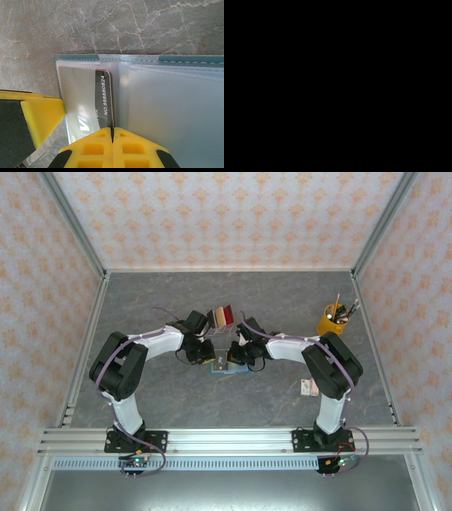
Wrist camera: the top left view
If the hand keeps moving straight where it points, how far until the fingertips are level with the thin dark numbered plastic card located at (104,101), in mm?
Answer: 6 mm
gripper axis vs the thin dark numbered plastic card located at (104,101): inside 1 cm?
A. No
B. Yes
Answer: A.
